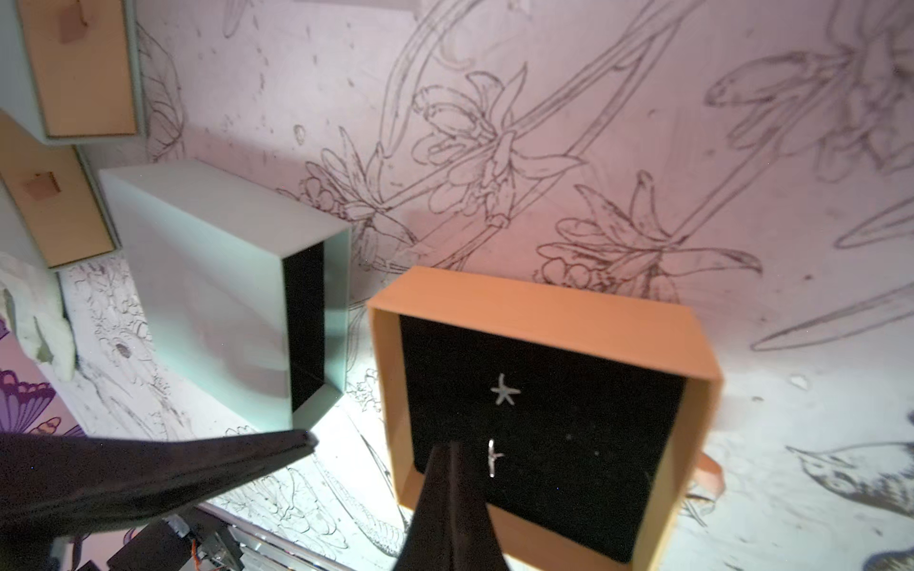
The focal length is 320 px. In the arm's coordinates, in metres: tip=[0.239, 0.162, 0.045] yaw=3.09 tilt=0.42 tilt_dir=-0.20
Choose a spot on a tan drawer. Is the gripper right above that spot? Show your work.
Tan drawer: at (534, 300)
Going straight down, the gripper lands at: (475, 410)
Error right in the picture ~ 0.015 m
Error up in the picture ~ 0.041 m
Picture right, in the arm's axes = (cos(yaw), sin(yaw)) = (cos(3.09), sin(3.09)) = (-0.999, 0.052)
Picture up, in the arm's axes = (-sin(yaw), cos(yaw)) = (-0.052, -0.999)
Move = error right * picture right + error up * picture up = 0.015 * (-0.999, 0.052) + 0.041 * (-0.052, -0.999) = (-0.017, -0.040) m
Target = tip + move = (0.239, 0.162) + (-0.017, -0.040) = (0.222, 0.122) m
Length of the move = sqrt((-0.017)**2 + (-0.040)**2) = 0.043 m
Lined up (within 0.02 m)? 0.043 >= 0.02, so no
